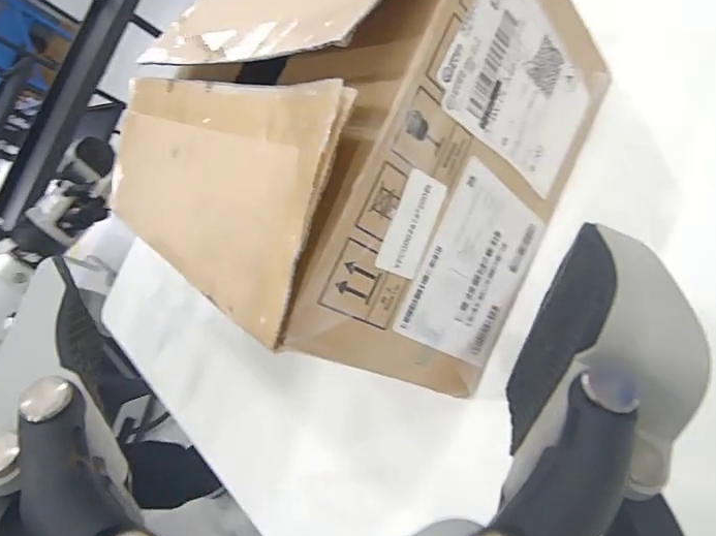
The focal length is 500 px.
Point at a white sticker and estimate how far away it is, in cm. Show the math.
Position in the image: (463, 289)
Endpoints: (436, 348), (510, 190)
Size in the image = sqrt((510 - 436)**2 + (348 - 190)**2) = 174 px
Physical size ~ 9.9 cm
Distance = focal length * physical size / size in the image = 500 * 9.9 / 174 = 28.4 cm
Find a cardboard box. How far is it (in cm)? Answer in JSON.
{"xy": [363, 207], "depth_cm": 22.5}
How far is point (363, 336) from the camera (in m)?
0.25
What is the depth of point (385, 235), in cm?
23.7
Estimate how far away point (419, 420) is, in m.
0.34
